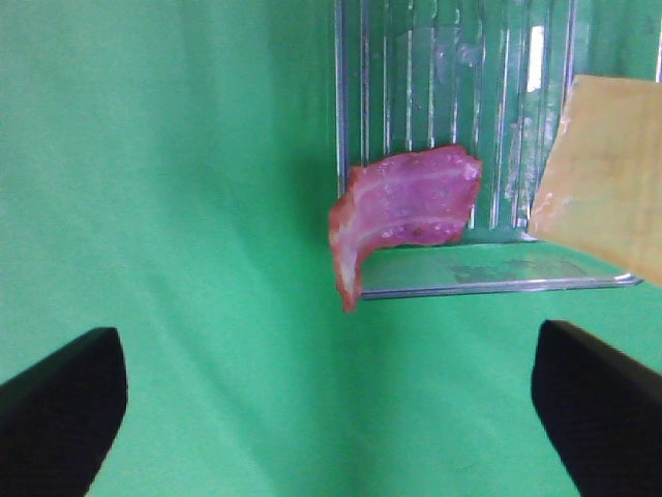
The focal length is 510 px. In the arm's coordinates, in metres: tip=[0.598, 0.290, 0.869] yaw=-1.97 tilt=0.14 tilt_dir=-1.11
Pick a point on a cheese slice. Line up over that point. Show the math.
Cheese slice: pixel (598, 197)
Where the gripper would land: (299, 218)
Error right in the image ≈ 0.135 m
Error up in the image ≈ 0.016 m
Image right, in the arm's axes = (cos(yaw), sin(yaw)) = (cos(-1.97), sin(-1.97)) = (-0.389, -0.921)
Image up, in the arm's axes = (-sin(yaw), cos(yaw)) = (0.921, -0.389)
Move = error right × image right + error up × image up = 0.135 × (-0.389, -0.921) + 0.016 × (0.921, -0.389) = (-0.038, -0.131) m
Goal = tip + move = (0.598, 0.290) + (-0.038, -0.131) = (0.560, 0.159) m
Length of the move = √((-0.038)² + (-0.131)²) = 0.136 m
Lined up before moving (within 0.02 m)? 0.136 ≥ 0.02, so no
